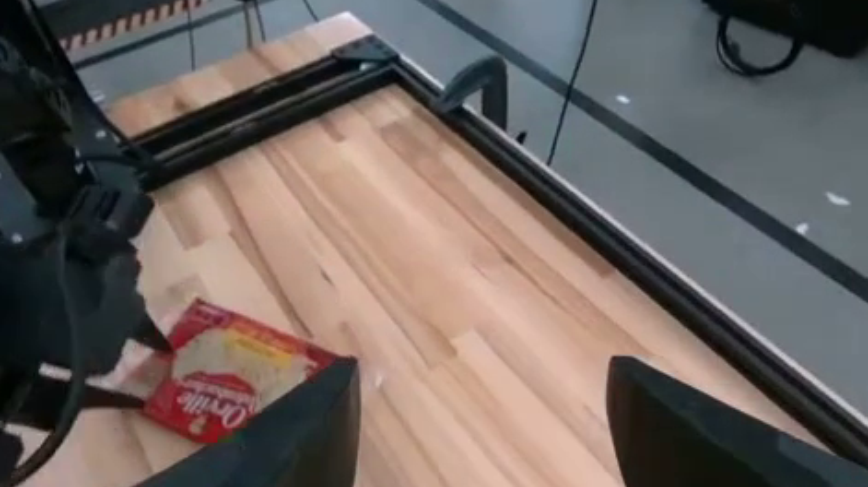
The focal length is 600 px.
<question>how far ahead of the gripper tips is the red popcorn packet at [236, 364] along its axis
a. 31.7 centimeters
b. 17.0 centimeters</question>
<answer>a</answer>
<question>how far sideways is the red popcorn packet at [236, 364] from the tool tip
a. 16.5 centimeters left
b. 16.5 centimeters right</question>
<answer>a</answer>
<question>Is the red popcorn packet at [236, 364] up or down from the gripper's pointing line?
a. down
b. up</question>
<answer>a</answer>
